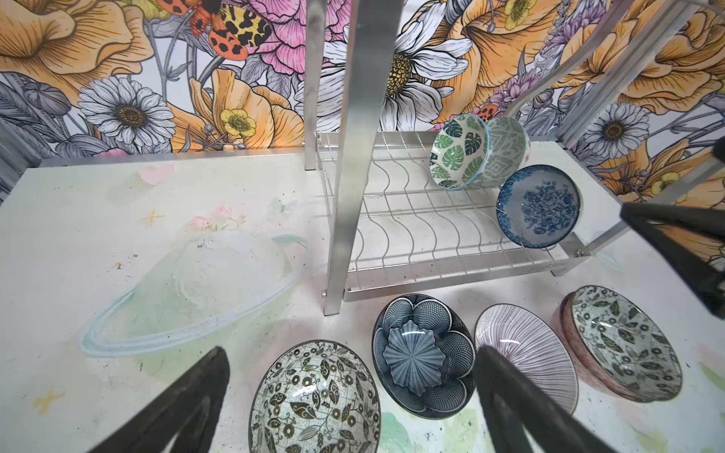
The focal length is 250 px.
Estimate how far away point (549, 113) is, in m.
0.660
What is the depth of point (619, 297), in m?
0.329
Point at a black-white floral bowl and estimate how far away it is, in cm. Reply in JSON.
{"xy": [315, 406], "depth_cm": 27.6}
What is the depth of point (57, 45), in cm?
34.8
